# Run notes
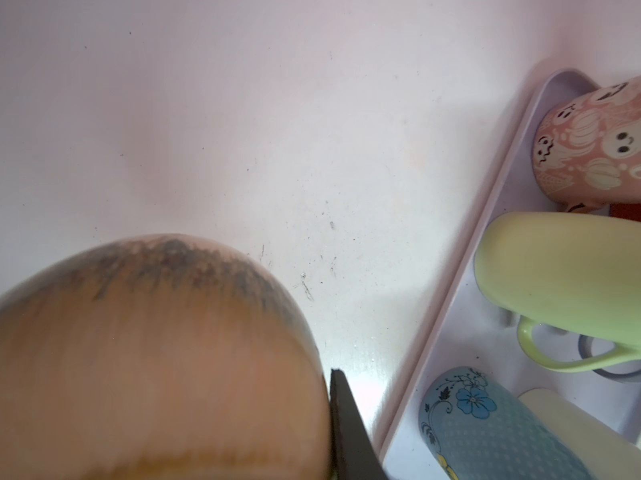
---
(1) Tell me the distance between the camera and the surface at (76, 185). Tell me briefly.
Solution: Close to 17.7 cm.
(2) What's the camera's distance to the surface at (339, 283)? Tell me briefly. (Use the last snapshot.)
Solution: 21.9 cm, roughly.
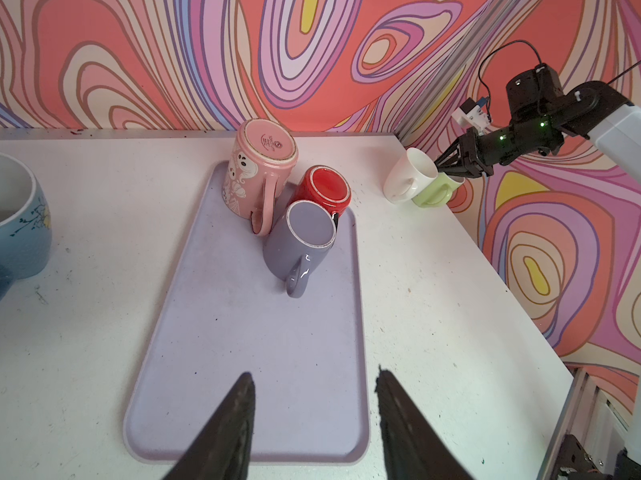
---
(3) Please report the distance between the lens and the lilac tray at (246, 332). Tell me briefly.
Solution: It's 33.8 cm away.
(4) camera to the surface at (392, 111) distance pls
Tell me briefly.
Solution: Somewhere near 76.9 cm.
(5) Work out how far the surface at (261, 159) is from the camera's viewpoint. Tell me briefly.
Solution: Roughly 33.7 cm.
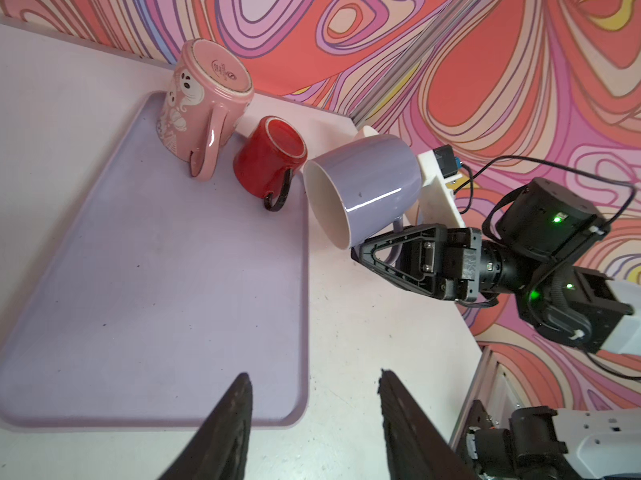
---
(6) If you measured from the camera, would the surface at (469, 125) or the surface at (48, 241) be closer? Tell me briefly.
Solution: The surface at (48, 241) is closer to the camera.
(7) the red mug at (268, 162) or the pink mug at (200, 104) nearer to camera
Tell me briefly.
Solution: the pink mug
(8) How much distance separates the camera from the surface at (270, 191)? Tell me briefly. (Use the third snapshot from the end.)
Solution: It's 20.2 cm away.
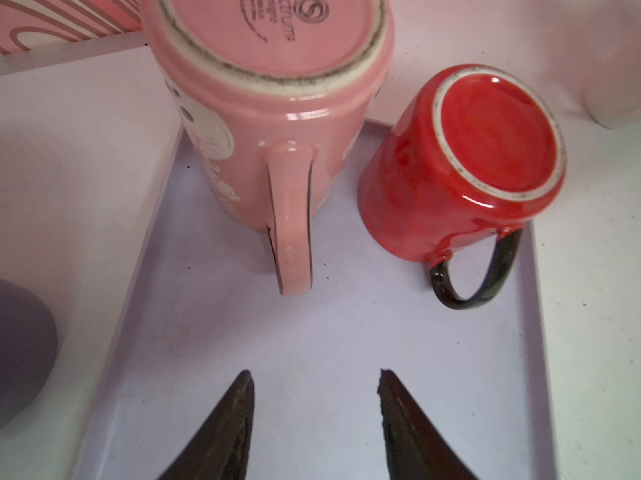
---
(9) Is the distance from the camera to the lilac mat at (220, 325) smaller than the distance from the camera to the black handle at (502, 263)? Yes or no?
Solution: No.
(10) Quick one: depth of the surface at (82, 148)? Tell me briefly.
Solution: Maybe 18.0 cm.
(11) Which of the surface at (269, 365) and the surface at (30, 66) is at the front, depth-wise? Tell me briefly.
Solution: The surface at (269, 365) sits closer.
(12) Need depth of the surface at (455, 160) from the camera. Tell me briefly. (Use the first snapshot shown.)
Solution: Approximately 23.2 cm.
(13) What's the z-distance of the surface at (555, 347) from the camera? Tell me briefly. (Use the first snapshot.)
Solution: I'd say 26.8 cm.
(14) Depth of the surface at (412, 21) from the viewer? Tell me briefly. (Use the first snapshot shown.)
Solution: It's about 21.5 cm away.
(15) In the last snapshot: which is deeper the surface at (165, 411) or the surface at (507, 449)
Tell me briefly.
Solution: The surface at (507, 449) sits farther back.
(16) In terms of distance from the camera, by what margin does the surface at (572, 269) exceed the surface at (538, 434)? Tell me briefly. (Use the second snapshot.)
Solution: 13.8 cm behind.
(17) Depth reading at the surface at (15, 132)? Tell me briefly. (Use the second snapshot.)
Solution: Roughly 34.9 cm from the viewpoint.
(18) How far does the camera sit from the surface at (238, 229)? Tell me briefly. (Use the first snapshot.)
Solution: Looks like 20.0 cm.
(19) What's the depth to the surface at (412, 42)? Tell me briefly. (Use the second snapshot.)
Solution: Looks like 60.1 cm.
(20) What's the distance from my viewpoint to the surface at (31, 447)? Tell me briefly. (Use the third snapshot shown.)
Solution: 18.2 cm or so.
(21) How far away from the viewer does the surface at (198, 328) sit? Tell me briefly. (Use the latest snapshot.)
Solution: It's 16.3 cm away.
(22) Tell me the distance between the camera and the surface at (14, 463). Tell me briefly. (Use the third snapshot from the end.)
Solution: Somewhere near 21.3 cm.
